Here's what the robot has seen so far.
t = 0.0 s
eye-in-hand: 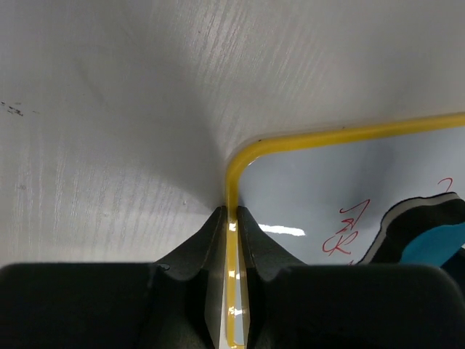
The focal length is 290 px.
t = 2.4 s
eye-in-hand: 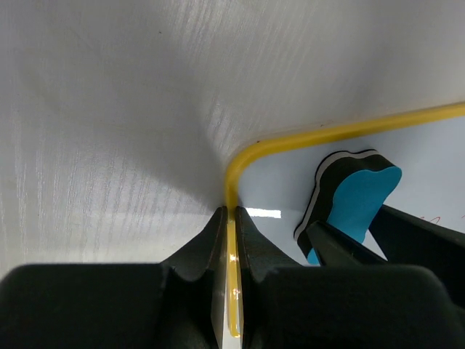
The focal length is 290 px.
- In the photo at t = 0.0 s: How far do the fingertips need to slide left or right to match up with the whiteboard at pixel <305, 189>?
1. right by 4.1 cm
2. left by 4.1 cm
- 1.
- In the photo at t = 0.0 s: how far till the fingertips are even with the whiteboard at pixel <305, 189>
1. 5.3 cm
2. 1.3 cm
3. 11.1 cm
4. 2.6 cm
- 2.
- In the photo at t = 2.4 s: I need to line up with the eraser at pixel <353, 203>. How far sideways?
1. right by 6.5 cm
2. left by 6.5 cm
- 1.
